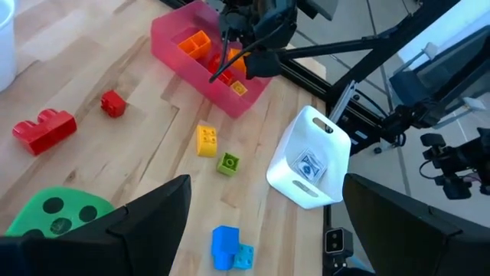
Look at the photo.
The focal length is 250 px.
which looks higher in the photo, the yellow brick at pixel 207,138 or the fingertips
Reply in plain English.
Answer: The yellow brick at pixel 207,138 is higher in the photo.
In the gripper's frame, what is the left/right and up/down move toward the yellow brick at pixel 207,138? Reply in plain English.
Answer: To center the yellow brick at pixel 207,138 on the tool axis, the gripper moves 85 mm left and 97 mm down.
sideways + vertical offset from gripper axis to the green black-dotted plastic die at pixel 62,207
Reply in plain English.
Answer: The sideways and vertical offset from the gripper's axis to the green black-dotted plastic die at pixel 62,207 is 203 mm left and 97 mm down.
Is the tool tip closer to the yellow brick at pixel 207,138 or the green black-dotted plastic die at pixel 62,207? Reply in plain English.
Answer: Out of the yellow brick at pixel 207,138 and the green black-dotted plastic die at pixel 62,207, the TCP is closer to the green black-dotted plastic die.
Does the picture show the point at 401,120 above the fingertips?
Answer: Yes.
